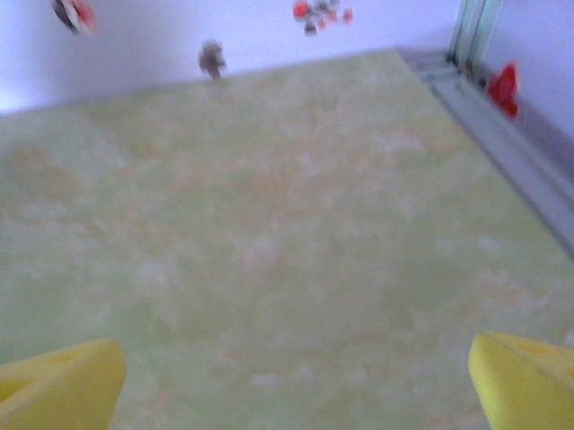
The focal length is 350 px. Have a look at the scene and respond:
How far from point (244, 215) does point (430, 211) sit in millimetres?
143

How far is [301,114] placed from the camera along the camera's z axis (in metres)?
0.36

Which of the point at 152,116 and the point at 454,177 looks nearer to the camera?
the point at 454,177

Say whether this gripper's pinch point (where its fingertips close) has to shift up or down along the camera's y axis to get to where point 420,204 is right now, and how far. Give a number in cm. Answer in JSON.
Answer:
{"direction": "up", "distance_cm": 4.5}

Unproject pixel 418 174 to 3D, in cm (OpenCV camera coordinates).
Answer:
(10.7, -3.4, 29.0)

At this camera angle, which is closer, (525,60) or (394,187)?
(394,187)

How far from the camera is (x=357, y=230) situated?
10.14 inches

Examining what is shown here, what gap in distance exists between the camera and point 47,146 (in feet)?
1.20

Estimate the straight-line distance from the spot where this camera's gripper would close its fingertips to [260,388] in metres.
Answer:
0.12

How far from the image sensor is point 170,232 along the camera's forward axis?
10.73 inches

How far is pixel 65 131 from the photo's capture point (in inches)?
15.06

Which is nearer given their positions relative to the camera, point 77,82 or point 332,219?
point 332,219

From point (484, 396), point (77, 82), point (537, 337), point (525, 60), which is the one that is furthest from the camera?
point (77, 82)

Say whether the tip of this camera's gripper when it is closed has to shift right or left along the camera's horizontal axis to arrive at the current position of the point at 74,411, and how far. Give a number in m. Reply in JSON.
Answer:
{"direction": "left", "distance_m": 0.048}

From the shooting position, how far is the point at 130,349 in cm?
21.3

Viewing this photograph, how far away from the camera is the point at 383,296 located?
0.22m

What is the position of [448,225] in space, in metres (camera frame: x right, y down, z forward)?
(0.116, 0.007, 0.253)

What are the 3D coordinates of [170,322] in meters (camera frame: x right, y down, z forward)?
(-0.076, 0.069, 0.223)

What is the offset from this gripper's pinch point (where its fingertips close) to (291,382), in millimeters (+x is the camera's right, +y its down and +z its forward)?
(0, 56, 100)

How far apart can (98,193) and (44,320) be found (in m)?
0.12

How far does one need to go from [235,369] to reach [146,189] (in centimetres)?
18.3

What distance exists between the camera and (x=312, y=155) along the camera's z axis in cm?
31.8

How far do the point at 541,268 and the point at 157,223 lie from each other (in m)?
0.28

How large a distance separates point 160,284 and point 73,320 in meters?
0.06

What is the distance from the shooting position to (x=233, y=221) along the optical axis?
0.27 m

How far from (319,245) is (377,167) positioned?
3.72 inches

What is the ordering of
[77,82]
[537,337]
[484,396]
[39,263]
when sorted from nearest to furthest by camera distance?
1. [484,396]
2. [537,337]
3. [39,263]
4. [77,82]
